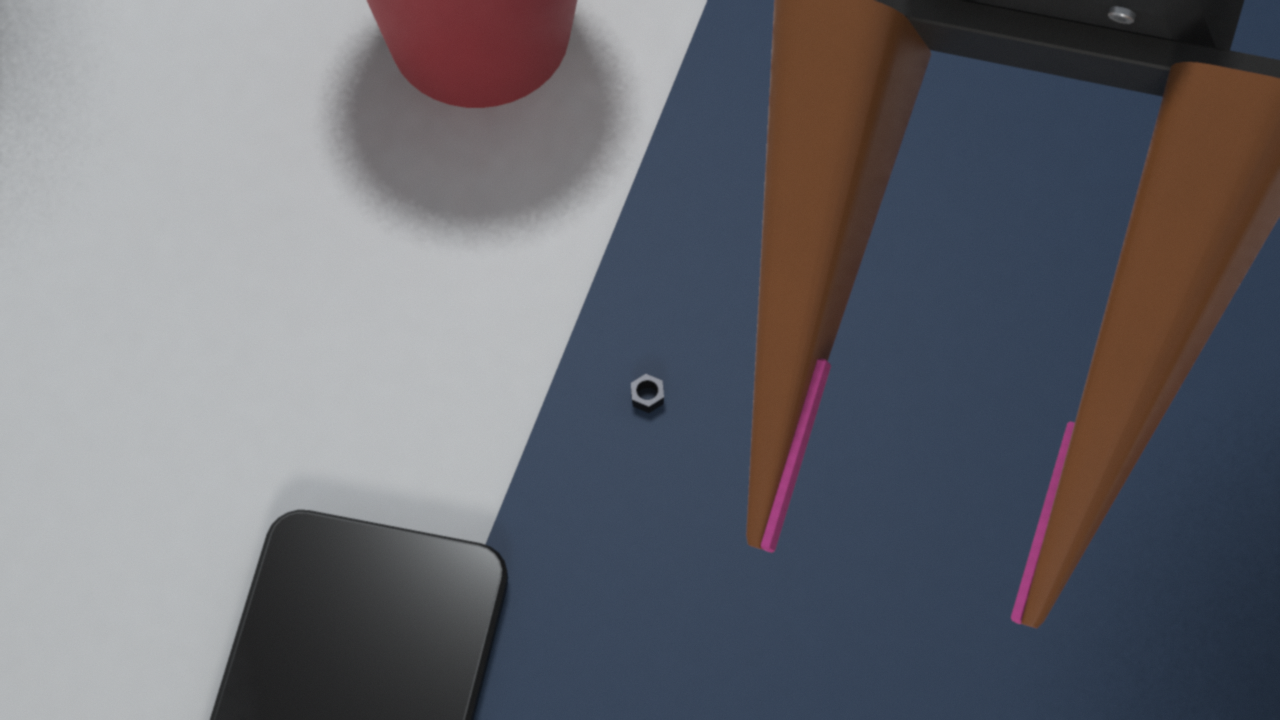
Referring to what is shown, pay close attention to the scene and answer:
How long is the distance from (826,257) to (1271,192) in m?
0.084

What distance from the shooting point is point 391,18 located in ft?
2.585

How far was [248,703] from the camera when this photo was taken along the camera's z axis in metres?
0.727

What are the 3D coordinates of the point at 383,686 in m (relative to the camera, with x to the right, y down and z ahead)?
(-0.073, 0.093, 0.729)

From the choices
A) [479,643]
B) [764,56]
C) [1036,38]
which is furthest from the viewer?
[764,56]

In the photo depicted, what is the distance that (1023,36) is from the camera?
486mm

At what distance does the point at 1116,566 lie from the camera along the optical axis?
753mm

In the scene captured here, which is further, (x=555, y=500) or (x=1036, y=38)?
(x=555, y=500)

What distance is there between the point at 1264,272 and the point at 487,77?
25.1 centimetres

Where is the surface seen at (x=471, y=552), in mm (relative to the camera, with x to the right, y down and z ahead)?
(-49, 56, 748)

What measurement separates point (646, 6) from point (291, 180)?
132 mm

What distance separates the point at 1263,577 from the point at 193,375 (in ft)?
1.073

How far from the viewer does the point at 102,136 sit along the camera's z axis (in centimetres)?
82.8

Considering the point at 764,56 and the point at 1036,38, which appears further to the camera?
the point at 764,56

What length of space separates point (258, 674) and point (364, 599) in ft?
0.122

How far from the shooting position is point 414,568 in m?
0.746

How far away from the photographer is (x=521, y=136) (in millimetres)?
826

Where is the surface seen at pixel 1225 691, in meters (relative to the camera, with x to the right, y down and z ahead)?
(0.168, 0.095, 0.734)

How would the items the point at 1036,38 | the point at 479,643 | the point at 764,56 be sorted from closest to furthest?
the point at 1036,38, the point at 479,643, the point at 764,56

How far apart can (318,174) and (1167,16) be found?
40.6cm

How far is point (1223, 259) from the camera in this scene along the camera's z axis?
46.4 centimetres

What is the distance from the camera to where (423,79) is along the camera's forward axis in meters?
0.822
